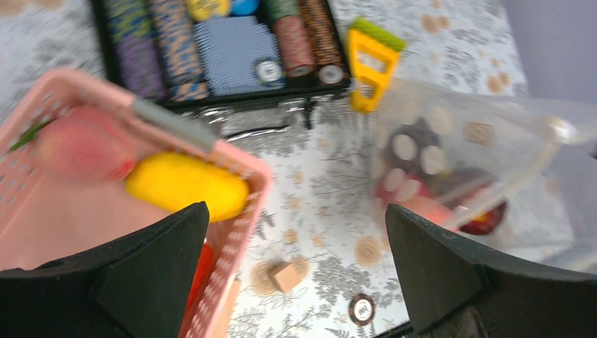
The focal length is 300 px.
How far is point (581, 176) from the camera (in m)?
0.61
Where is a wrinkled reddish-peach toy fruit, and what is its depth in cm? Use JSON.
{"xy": [84, 151], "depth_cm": 24.4}
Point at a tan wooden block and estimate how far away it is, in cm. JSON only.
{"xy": [284, 274], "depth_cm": 34.4}
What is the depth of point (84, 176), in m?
0.25
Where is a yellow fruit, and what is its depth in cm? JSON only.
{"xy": [172, 179], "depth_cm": 29.0}
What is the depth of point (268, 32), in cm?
40.0
